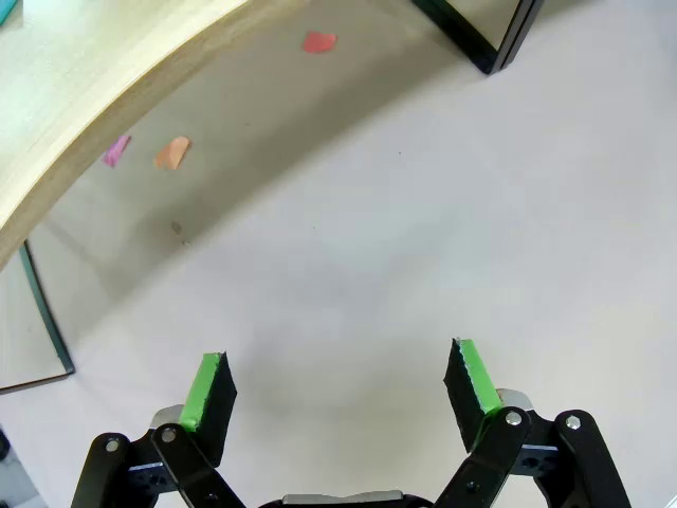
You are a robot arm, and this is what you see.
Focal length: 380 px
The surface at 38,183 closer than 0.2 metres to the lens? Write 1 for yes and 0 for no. 1
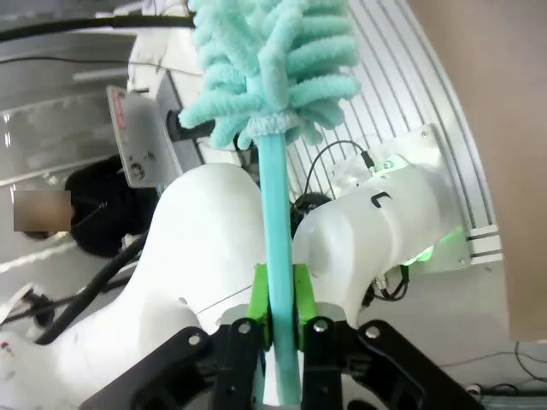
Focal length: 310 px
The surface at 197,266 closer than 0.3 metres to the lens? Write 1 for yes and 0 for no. 1
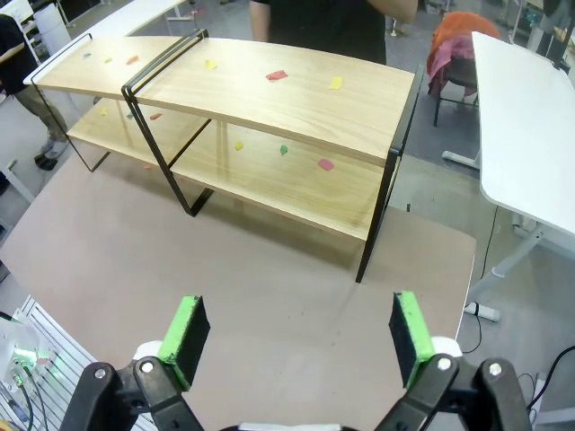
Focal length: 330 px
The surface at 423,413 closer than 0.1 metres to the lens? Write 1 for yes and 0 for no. 1
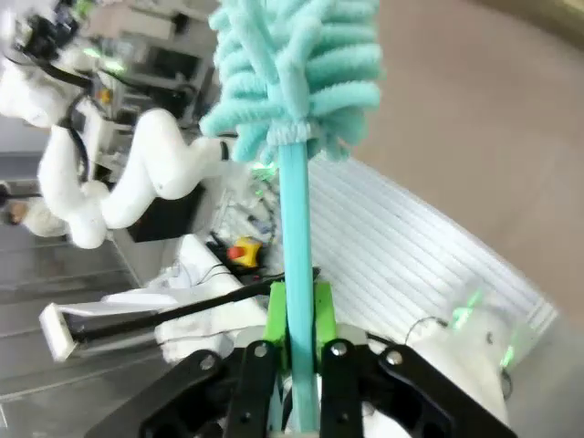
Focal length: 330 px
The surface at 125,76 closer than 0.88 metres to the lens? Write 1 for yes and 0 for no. 0
